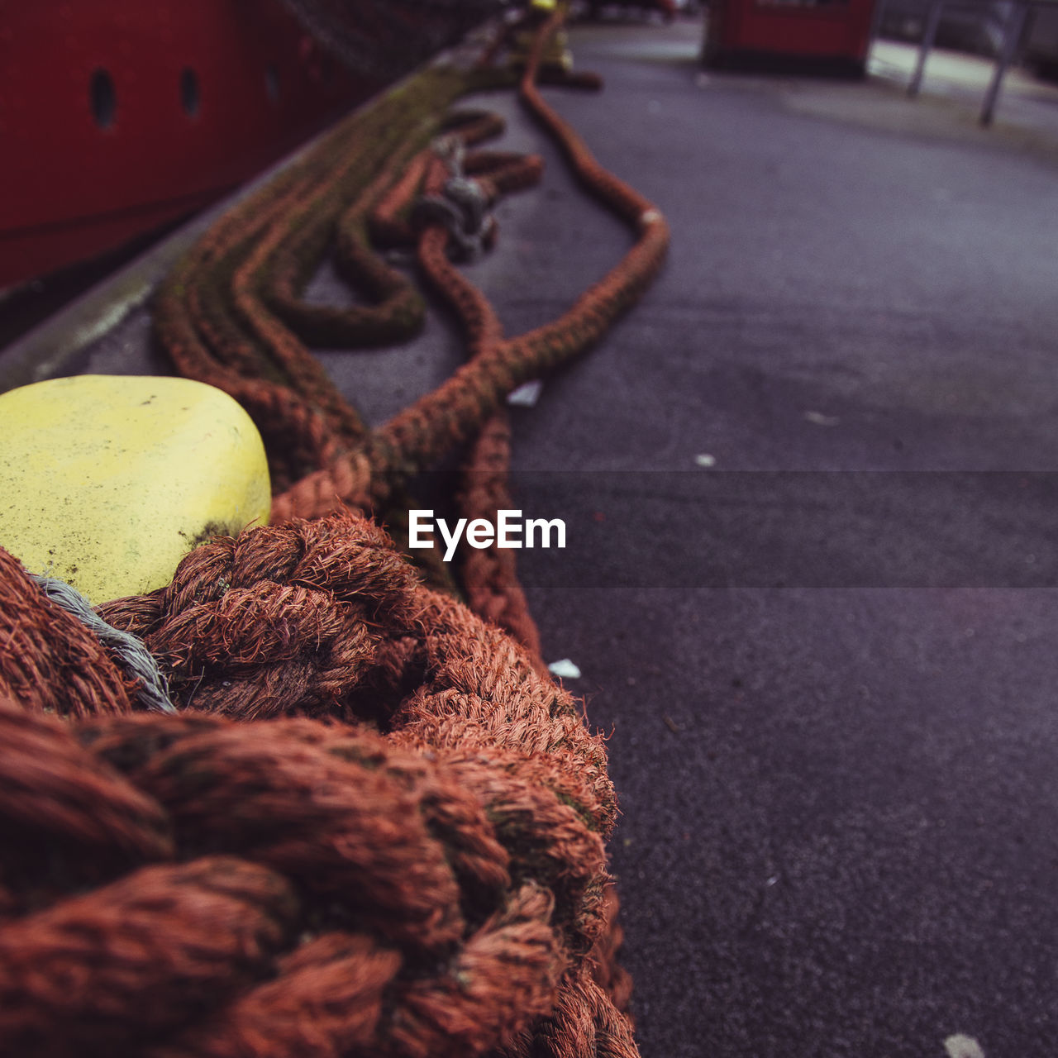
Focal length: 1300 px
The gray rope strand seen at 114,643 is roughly 20 millimetres across.
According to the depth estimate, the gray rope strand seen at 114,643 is 997 millimetres from the camera.
